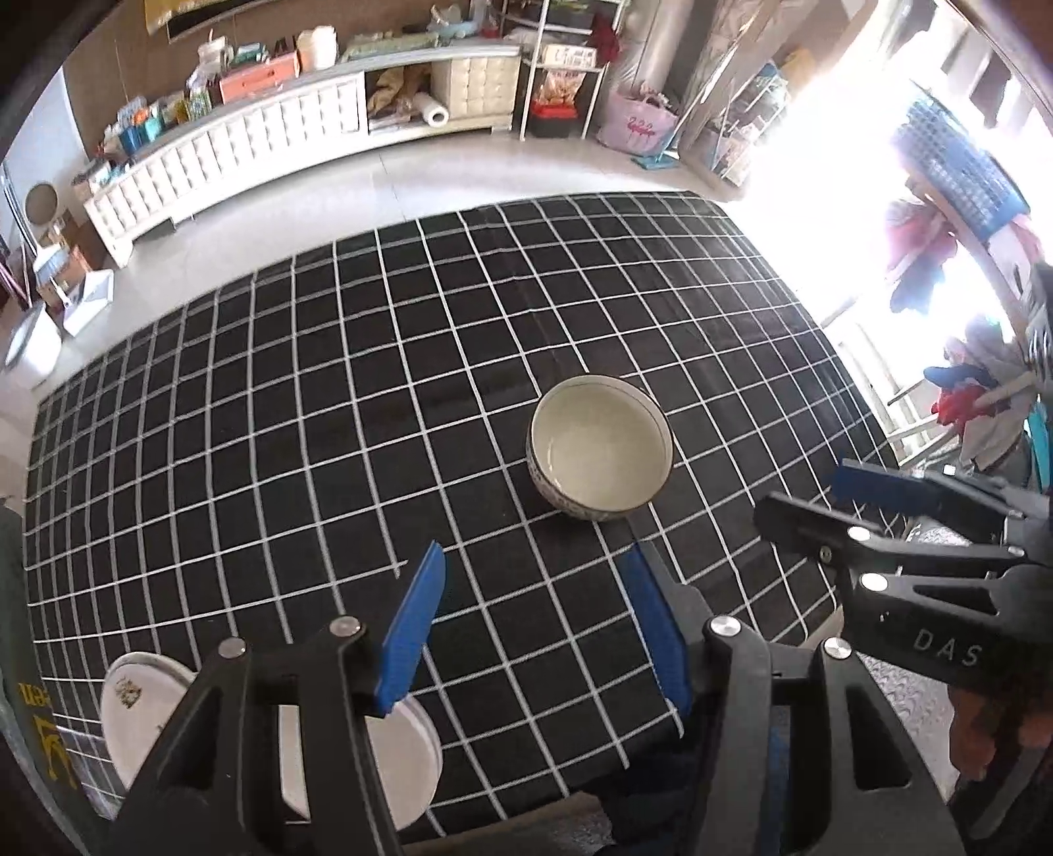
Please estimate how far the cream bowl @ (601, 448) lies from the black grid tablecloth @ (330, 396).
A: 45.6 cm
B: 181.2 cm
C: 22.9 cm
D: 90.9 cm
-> C
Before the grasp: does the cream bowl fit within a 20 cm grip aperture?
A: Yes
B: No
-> A
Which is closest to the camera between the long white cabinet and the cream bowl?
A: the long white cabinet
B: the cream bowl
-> B
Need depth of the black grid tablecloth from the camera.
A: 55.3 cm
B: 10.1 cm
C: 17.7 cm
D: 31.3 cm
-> D
